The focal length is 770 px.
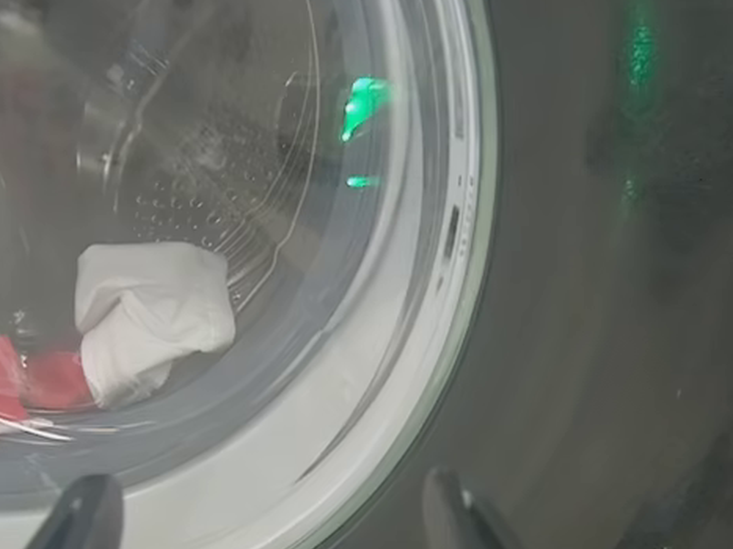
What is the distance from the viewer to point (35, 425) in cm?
35.7

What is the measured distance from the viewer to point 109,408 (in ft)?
1.23

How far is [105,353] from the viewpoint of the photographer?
1.262 feet

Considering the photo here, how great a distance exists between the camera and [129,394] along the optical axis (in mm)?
378

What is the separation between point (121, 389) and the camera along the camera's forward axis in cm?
37.9

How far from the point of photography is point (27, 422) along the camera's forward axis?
1.170ft

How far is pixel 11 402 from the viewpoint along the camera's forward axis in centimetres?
35.8
